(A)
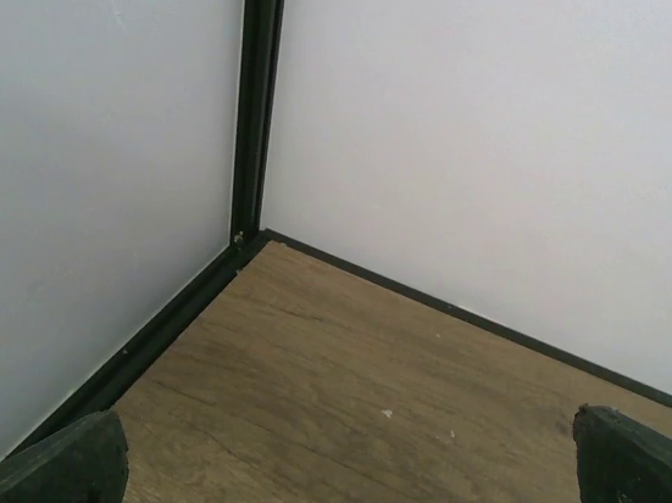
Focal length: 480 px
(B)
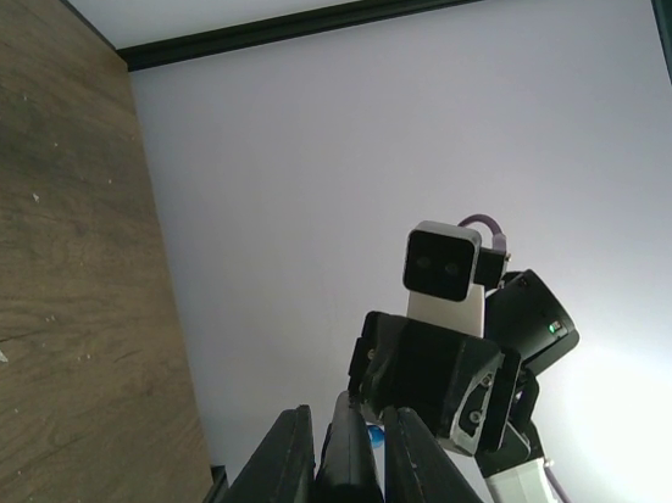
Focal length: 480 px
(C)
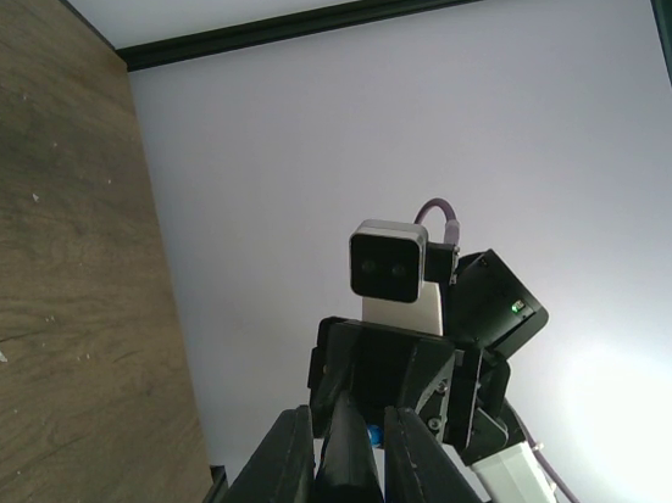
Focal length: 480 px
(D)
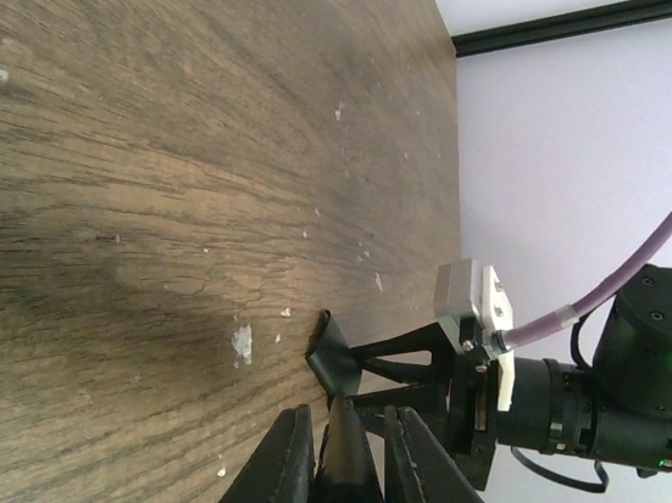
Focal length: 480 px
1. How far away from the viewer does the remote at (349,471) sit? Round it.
7 centimeters
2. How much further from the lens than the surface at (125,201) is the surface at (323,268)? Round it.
15 centimeters
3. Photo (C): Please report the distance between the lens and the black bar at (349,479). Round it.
7 centimeters
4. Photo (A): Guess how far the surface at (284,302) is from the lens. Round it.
53 centimeters
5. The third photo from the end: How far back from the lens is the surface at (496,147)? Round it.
84 centimeters
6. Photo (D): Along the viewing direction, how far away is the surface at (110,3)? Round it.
17 centimeters
